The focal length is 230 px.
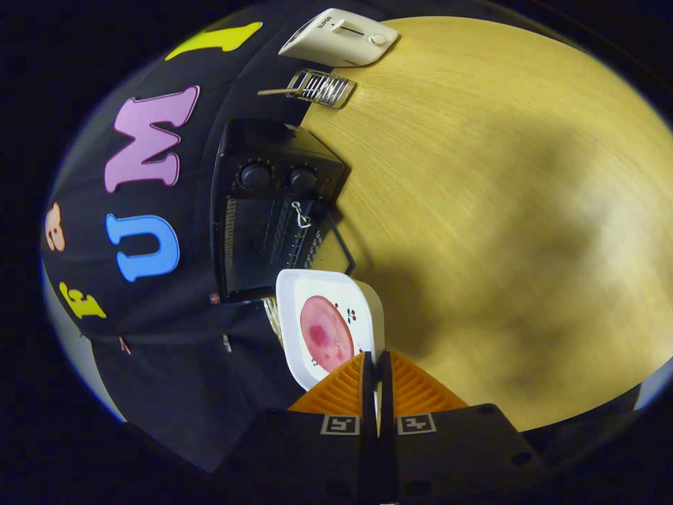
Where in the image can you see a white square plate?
(292, 294)

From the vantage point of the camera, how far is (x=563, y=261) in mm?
106

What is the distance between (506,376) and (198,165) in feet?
2.56

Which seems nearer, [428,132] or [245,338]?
[428,132]

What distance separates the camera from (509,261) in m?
0.15

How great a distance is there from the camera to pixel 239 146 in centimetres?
25.2

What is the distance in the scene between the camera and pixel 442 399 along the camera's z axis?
71 mm

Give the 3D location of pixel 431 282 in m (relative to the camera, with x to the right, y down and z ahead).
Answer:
(0.096, 0.035, 0.217)

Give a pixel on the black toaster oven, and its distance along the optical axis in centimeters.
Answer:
[268, 210], 32.6 centimeters

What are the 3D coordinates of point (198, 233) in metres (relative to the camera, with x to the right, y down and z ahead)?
(-0.469, -0.075, 0.671)

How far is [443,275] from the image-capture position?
20.4 centimetres

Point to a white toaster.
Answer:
[339,38]

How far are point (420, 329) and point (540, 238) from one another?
0.549ft

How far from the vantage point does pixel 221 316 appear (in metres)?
0.86

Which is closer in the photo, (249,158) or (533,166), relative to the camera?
(533,166)

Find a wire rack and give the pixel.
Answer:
[322, 88]

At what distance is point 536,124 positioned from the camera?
104 millimetres

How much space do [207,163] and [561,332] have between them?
0.77m

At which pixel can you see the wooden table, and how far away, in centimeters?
(520,210), 13.5 centimeters

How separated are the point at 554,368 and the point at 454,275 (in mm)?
144

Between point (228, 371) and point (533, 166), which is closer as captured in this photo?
point (533, 166)

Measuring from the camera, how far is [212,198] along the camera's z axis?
0.26 m
